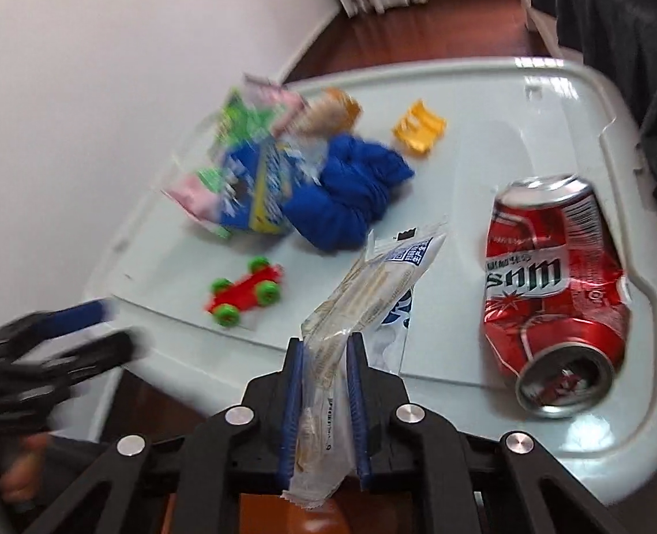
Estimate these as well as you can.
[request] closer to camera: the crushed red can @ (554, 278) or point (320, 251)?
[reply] The crushed red can @ (554, 278).
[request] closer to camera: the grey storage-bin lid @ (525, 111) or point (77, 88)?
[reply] The grey storage-bin lid @ (525, 111).
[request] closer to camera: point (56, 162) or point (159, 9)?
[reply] Point (56, 162).
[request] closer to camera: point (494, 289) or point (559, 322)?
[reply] Point (559, 322).
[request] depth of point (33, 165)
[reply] 505 millimeters.
